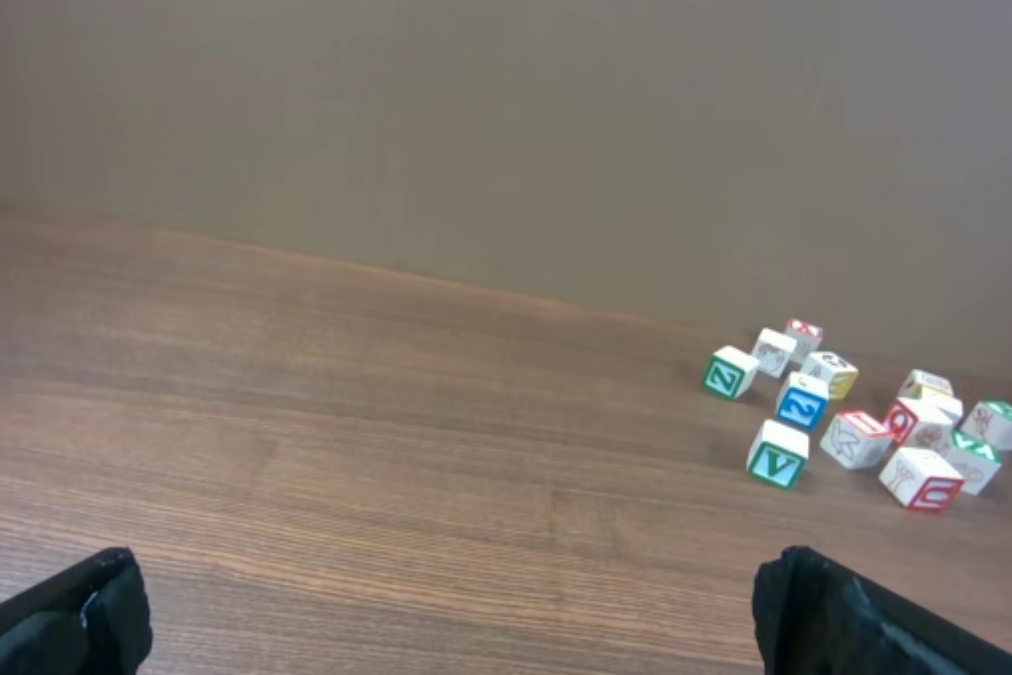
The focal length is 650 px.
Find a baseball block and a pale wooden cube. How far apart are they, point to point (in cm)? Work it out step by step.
Baseball block: pixel (777, 452), depth ≈ 42.6 cm
Pale wooden cube: pixel (921, 478), depth ≈ 42.9 cm
Difference across the image ≈ 10.0 cm
Depth difference = 42.9 − 42.6 = 0.3 cm
Straight-line distance = √(difference across the image² + depth difference²) = √(10.0² + 0.3²) = 10.0 cm
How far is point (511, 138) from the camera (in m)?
0.568
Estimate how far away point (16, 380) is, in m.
0.385
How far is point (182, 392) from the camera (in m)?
0.405
